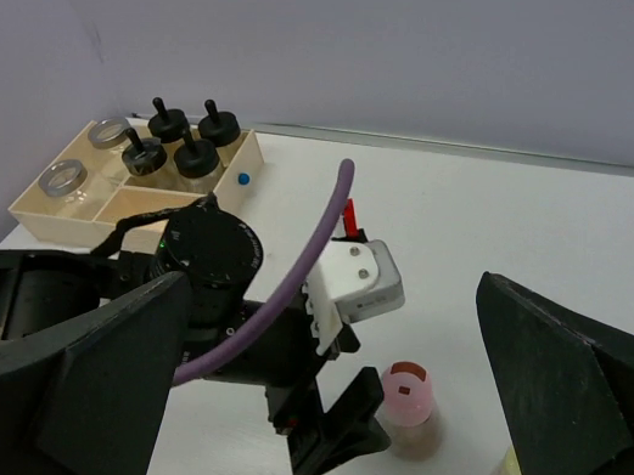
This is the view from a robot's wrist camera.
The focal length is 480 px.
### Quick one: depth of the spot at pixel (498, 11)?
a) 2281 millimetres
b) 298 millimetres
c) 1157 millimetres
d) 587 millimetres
d) 587 millimetres

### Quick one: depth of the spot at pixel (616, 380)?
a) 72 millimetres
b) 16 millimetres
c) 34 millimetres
a) 72 millimetres

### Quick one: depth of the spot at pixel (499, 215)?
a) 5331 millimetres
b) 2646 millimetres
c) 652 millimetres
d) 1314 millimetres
c) 652 millimetres

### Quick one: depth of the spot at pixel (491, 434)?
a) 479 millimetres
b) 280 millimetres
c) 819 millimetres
a) 479 millimetres

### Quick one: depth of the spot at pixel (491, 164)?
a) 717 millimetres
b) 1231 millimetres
a) 717 millimetres

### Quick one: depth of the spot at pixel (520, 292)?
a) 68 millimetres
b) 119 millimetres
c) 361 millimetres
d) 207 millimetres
b) 119 millimetres

